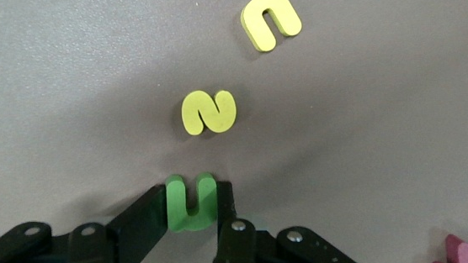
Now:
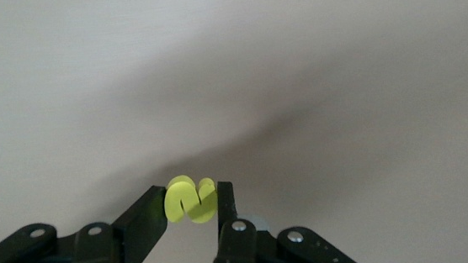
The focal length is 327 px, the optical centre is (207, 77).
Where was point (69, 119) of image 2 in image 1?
out of view
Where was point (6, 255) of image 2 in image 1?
on the gripper
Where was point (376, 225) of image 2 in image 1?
[70, 216]
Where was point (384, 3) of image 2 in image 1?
out of view
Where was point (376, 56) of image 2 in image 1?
out of view
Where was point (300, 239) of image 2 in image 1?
on the gripper
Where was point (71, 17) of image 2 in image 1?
out of view
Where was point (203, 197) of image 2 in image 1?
moved
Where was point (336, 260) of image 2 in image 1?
on the gripper
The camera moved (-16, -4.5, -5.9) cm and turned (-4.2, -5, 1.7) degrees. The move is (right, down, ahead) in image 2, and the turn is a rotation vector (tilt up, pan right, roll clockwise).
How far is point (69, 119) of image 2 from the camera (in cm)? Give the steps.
Match in image 1: out of view, so can't triangulate
Depth ≈ 20.1 cm
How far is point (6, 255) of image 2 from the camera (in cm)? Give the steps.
Match in image 1: it moves with the camera, so can't triangulate
Depth ≈ 9.9 cm
